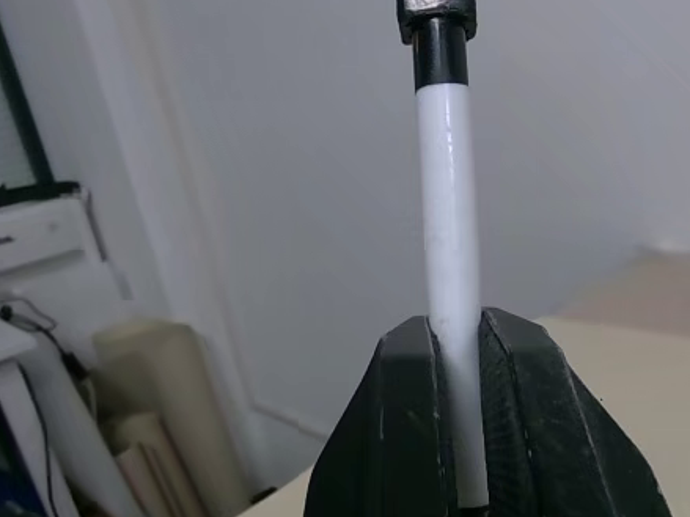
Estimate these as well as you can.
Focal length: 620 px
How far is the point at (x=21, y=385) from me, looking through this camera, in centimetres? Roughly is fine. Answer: 94
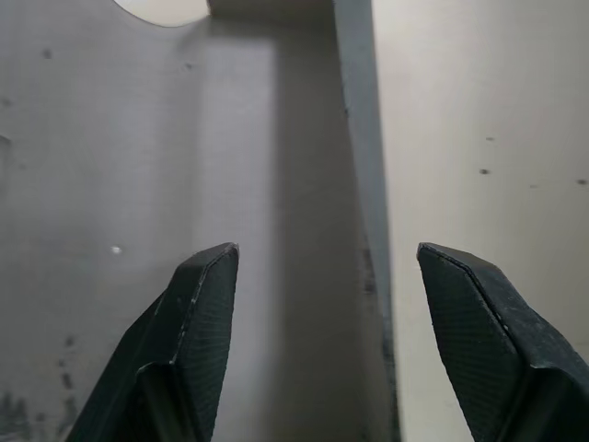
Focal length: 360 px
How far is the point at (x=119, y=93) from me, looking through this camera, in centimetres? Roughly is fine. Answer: 13
